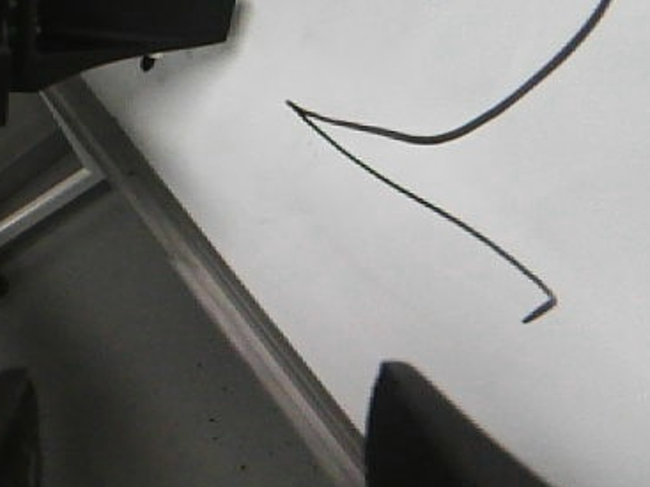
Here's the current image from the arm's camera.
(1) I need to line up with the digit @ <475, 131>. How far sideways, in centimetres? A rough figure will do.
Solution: right by 7
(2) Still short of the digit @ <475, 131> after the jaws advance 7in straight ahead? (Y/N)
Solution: N.
